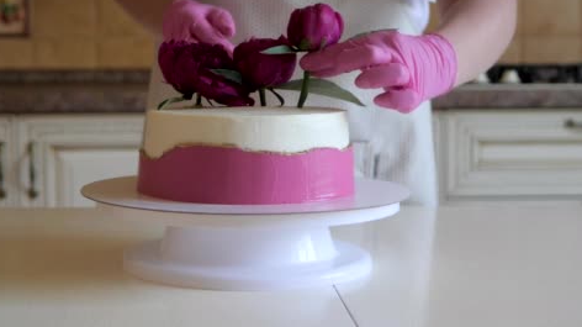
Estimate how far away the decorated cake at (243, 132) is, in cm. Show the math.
Edge pixels: (157, 105), (363, 105)
Real size ≈ 14.4 cm
Size in pixels = 363 − 157 = 206 px
Focal length ≈ 1020 px
Depth = focal length × real size ÷ size in pixels = 1020 × 14.4 ÷ 206 = 71.3 cm
